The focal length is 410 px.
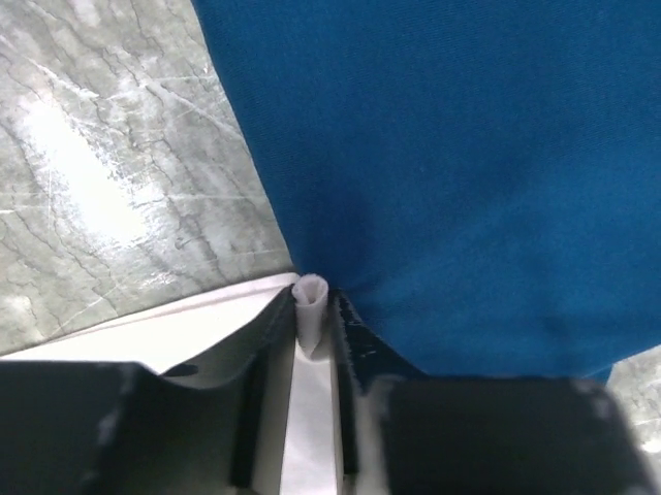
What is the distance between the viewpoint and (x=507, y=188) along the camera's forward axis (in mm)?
131

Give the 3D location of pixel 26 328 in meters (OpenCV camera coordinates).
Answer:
(-0.115, 0.030, 0.151)

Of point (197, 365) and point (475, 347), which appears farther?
point (475, 347)

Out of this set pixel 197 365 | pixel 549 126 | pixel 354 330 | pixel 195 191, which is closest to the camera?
pixel 197 365

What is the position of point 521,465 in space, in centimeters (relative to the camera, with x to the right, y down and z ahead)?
(1.4, 1.6, 2.9)

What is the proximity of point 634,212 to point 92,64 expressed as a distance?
19.3 cm

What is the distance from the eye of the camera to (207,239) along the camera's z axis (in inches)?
6.02

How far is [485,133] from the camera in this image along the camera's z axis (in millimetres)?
126

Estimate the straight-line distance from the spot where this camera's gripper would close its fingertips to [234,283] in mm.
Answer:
33

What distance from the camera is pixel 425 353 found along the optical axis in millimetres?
152

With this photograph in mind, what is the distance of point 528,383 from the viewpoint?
33 mm

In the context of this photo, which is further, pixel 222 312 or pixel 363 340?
pixel 222 312

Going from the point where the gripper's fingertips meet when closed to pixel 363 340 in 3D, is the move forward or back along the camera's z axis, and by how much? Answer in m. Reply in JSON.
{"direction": "back", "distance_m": 0.054}

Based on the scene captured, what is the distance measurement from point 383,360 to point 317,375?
3.83 inches

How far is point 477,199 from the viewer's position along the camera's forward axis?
0.429 ft

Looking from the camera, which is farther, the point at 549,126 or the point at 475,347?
the point at 475,347

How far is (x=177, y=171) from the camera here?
14.5cm

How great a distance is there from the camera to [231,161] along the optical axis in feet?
0.481

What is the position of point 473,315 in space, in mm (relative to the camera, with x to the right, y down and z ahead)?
(53, 24, 147)

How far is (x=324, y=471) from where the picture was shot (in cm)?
18.9

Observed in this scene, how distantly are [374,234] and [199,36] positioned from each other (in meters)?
0.089

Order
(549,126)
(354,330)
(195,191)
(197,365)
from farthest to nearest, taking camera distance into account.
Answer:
(195,191) > (549,126) > (354,330) > (197,365)

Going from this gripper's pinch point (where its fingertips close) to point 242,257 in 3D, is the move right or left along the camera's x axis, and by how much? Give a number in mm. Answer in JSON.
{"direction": "left", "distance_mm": 28}

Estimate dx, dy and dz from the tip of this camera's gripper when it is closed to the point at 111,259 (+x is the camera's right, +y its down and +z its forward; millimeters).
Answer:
(-75, -14, 0)

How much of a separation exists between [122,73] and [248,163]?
50mm

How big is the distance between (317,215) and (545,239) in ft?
0.261

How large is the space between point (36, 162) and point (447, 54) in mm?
140
